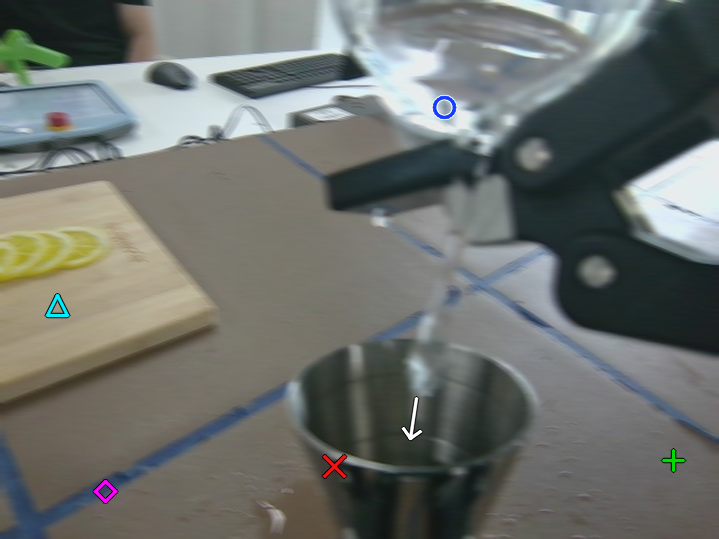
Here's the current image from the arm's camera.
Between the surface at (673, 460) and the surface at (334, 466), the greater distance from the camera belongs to the surface at (673, 460).
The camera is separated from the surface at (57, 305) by 38 centimeters.
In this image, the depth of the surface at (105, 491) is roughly 29 centimeters.
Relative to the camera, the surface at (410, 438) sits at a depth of 22 centimeters.
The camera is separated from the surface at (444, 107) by 10 centimeters.
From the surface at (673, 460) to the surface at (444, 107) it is 37 centimeters.
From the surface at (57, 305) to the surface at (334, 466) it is 31 centimeters.
